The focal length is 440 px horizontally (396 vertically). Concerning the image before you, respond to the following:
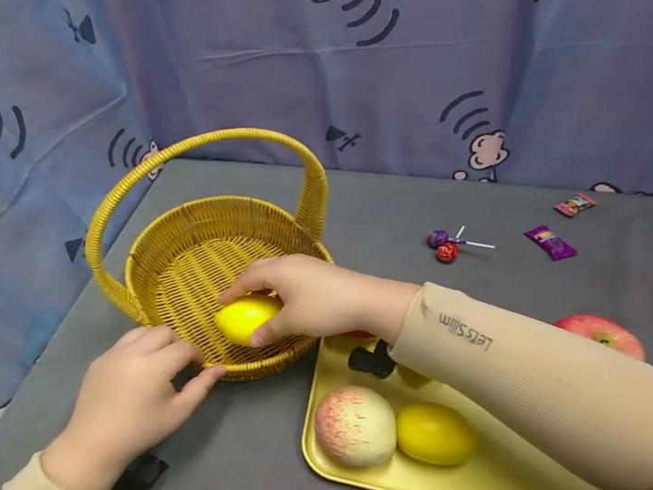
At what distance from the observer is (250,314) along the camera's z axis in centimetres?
43.4

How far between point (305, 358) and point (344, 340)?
0.054m

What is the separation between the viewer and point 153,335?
1.230 ft

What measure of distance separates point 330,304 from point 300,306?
2.7cm

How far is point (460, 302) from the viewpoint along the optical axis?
35.1cm

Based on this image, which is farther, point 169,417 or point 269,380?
point 269,380

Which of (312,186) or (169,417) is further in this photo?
(312,186)

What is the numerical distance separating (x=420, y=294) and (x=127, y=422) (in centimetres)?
25.7

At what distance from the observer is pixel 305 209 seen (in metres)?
0.521

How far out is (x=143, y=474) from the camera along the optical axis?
1.330ft

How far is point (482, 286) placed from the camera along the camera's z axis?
23.06 inches

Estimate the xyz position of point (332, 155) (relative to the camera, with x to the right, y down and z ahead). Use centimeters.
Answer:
(0.8, -16.0, 70.8)

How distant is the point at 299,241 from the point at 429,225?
8.39 inches

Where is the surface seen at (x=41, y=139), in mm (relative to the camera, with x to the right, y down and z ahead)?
(-339, -140, 476)

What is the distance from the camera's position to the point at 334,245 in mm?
639

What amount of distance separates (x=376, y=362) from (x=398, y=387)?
85mm

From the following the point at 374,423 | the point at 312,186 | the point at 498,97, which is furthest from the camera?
the point at 498,97

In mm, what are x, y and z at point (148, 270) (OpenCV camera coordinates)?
(-235, 38, 551)

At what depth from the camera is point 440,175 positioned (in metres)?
0.719

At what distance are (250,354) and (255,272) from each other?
6.27 inches

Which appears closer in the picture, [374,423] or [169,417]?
[169,417]

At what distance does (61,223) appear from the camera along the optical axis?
0.524 metres

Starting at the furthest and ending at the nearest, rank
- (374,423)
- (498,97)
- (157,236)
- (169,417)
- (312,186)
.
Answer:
1. (498,97)
2. (157,236)
3. (312,186)
4. (374,423)
5. (169,417)
